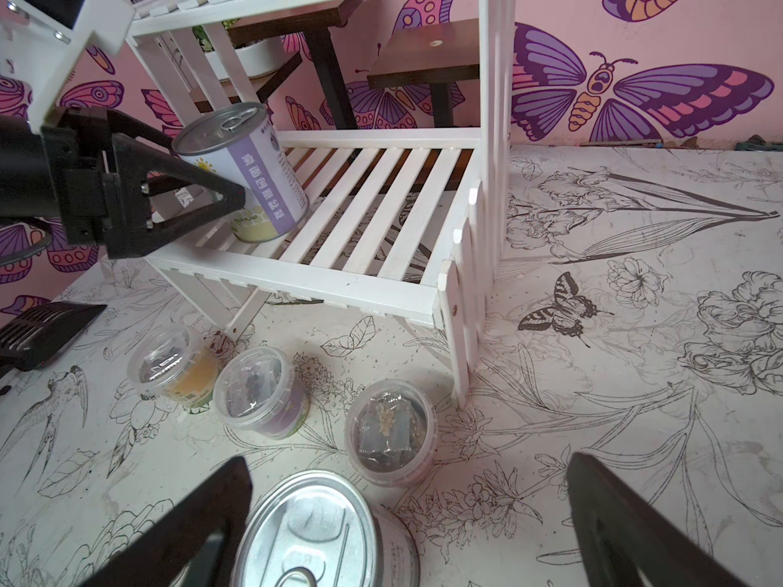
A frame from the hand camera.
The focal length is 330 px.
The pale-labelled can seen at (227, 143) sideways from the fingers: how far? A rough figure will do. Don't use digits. left: five inches
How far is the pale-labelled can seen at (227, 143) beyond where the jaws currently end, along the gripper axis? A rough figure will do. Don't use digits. seven inches
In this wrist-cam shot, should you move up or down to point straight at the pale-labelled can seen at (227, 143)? up
